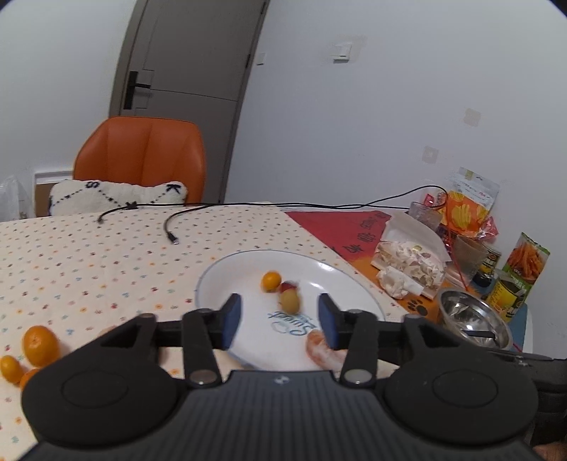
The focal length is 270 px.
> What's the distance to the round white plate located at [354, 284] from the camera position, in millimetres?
Somewhere near 330 millimetres.
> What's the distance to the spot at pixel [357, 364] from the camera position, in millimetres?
Somewhere near 66 millimetres.
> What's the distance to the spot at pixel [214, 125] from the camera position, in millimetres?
Somewhere near 1615 millimetres.
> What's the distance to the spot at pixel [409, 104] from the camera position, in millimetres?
Somewhere near 769 millimetres.
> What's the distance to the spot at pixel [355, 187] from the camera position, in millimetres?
Somewhere near 1012 millimetres.
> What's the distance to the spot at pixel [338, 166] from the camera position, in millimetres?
Somewhere near 1066 millimetres.
